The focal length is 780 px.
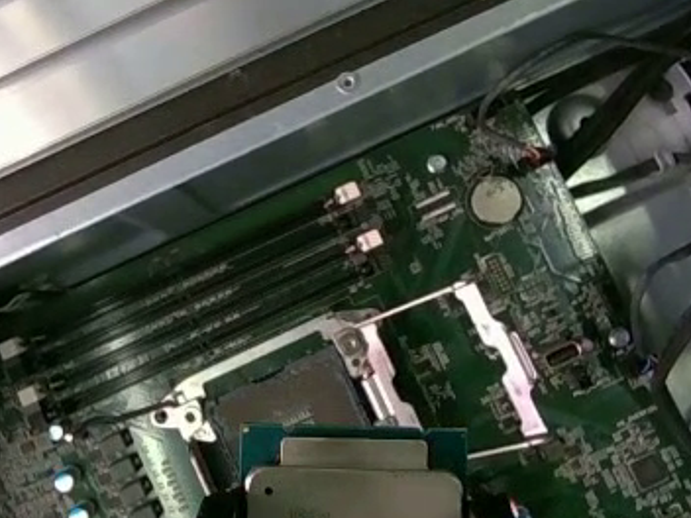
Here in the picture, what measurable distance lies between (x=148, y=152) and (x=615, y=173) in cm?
23.5

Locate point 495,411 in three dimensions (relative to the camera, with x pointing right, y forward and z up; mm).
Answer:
(59, 322, -61)

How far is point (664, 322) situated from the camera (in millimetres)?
338

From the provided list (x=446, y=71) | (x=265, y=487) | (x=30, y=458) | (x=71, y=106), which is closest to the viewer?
(x=265, y=487)

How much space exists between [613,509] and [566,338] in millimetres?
69

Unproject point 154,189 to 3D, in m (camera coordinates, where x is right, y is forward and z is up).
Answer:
(-0.043, 0.172, 0.016)

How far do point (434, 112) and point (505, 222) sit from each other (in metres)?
0.053

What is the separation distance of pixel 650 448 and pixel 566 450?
33 millimetres

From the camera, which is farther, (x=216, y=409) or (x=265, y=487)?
(x=216, y=409)

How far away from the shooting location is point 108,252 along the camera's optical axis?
30.2cm

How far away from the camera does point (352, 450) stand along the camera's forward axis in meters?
0.159

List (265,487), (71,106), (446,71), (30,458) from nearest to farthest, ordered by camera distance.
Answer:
(265,487)
(446,71)
(30,458)
(71,106)

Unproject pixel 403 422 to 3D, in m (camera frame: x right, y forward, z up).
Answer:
(0.022, 0.310, -0.063)

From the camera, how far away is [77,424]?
0.314 meters

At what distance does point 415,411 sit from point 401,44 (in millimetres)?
181

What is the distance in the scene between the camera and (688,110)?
33.6cm

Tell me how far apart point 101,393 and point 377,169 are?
14.6 cm

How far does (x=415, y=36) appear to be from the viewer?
17.6 centimetres

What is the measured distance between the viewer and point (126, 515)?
12.32 inches

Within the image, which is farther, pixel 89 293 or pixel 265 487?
pixel 89 293

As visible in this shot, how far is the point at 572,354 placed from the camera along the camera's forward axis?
12.65 inches

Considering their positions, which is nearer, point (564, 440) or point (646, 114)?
point (564, 440)

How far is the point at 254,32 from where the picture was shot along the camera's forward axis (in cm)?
34.6
